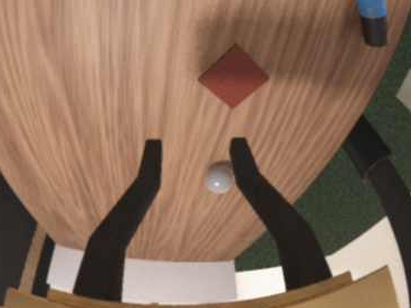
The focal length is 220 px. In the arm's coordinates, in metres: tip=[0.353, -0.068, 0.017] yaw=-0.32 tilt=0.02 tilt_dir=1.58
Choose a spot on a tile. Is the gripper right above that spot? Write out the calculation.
Tile: pixel (234, 77)
Where the gripper would land: (189, 69)
Gap right in the picture ≈ 0.046 m
Gap up in the picture ≈ -0.007 m
Picture right, in the arm's axes = (cos(yaw), sin(yaw)) = (cos(-0.32), sin(-0.32)) = (0.949, -0.315)
Picture up, in the arm's axes = (-sin(yaw), cos(yaw)) = (0.315, 0.949)
Move = gap right × picture right + gap up × picture up = 0.046 × (0.949, -0.315) + (-0.007) × (0.315, 0.949) = (0.041, -0.021) m
New position = tip + move = (0.353, -0.068) + (0.041, -0.021) = (0.394, -0.089) m
Distance to move = √(0.041² + (-0.021)²) = 0.046 m
Lined up (within 0.02 m)? 0.046 ≥ 0.02, so no
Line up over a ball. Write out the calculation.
Ball: pixel (219, 178)
Where the gripper would land: (189, 69)
Gap right in the picture ≈ 0.041 m
Gap up in the picture ≈ -0.139 m
Picture right, in the arm's axes = (cos(yaw), sin(yaw)) = (cos(-0.32), sin(-0.32)) = (0.949, -0.315)
Picture up, in the arm's axes = (-sin(yaw), cos(yaw)) = (0.315, 0.949)
Move = gap right × picture right + gap up × picture up = 0.041 × (0.949, -0.315) + (-0.139) × (0.315, 0.949) = (-0.005, -0.145) m
New position = tip + move = (0.353, -0.068) + (-0.005, -0.145) = (0.348, -0.213) m
Distance to move = √((-0.005)² + (-0.145)²) = 0.145 m
Lined up before moving (within 0.02 m)? 0.145 ≥ 0.02, so no
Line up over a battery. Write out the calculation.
Battery: pixel (372, 15)
Where the gripper would land: (189, 69)
Gap right in the picture ≈ 0.180 m
Gap up in the picture ≈ 0.088 m
Picture right, in the arm's axes = (cos(yaw), sin(yaw)) = (cos(-0.32), sin(-0.32)) = (0.949, -0.315)
Picture up, in the arm's axes = (-sin(yaw), cos(yaw)) = (0.315, 0.949)
Move = gap right × picture right + gap up × picture up = 0.180 × (0.949, -0.315) + 0.088 × (0.315, 0.949) = (0.199, 0.027) m
New position = tip + move = (0.353, -0.068) + (0.199, 0.027) = (0.552, -0.041) m
Distance to move = √(0.199² + 0.027²) = 0.201 m
Lined up before moving (within 0.02 m)? 0.201 ≥ 0.02, so no
